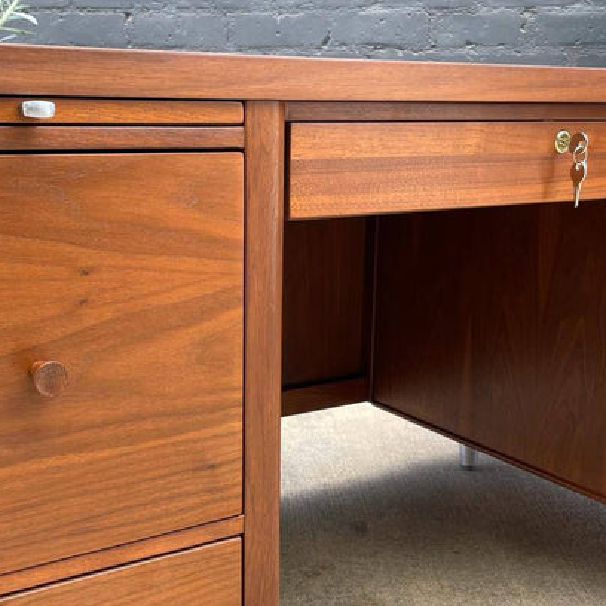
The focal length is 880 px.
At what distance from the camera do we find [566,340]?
1.32 meters

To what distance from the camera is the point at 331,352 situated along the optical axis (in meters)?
1.57

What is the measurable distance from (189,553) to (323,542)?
2.25 feet

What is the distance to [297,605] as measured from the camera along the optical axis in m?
1.15

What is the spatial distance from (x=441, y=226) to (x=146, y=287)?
3.02 ft

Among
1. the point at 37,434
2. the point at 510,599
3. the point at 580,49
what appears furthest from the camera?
the point at 580,49

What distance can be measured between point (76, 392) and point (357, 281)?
3.37ft

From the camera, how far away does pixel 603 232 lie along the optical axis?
126 cm

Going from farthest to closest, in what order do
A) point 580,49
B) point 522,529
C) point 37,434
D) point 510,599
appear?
1. point 580,49
2. point 522,529
3. point 510,599
4. point 37,434

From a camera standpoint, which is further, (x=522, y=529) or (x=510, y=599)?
(x=522, y=529)

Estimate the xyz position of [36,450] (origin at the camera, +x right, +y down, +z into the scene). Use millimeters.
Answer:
(-185, 102, 595)

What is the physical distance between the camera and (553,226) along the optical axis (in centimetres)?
132

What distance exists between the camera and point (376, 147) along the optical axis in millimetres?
736

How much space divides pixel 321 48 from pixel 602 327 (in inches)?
36.7

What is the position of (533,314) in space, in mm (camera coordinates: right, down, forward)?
(348, 18, 1354)

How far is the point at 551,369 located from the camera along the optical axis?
1339mm

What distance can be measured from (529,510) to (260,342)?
0.92 metres

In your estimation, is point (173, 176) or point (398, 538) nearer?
point (173, 176)

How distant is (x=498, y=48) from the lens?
2.01 meters

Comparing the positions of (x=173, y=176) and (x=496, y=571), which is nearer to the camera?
(x=173, y=176)

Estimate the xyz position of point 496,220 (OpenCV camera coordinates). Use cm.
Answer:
(30, -13, 140)

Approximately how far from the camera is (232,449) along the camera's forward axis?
27.2 inches

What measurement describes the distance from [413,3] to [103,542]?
1600 mm
